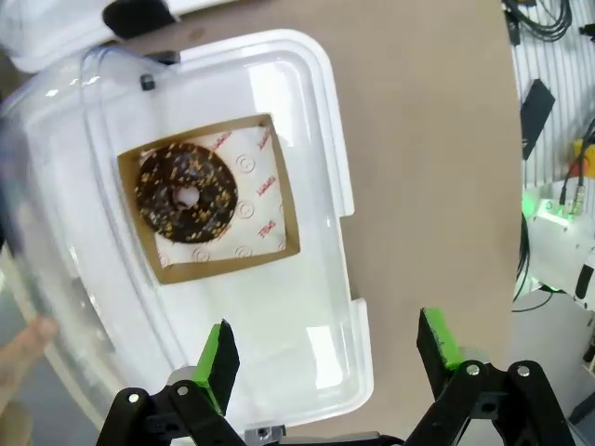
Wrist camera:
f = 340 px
* **est. distance the chocolate donut at (x=186, y=191) to point (x=496, y=410):** 27.8 cm
* **point (x=496, y=410) depth value:** 8.3 cm
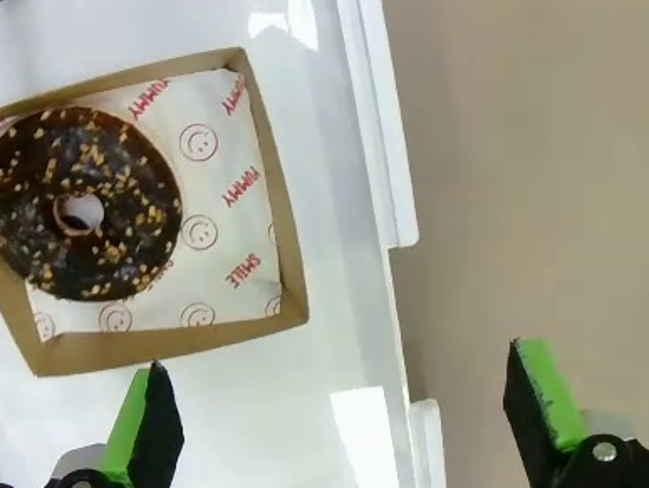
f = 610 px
* **est. distance the chocolate donut at (x=79, y=205) to point (x=596, y=9):** 27.8 cm
* **the chocolate donut at (x=79, y=205) depth value:** 25.7 cm
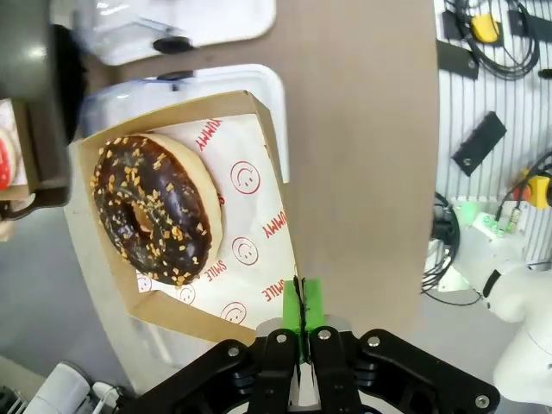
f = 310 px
* **est. distance point (x=514, y=208) to point (x=314, y=230):** 47.7 cm
* **point (x=314, y=230) depth value:** 52.4 cm
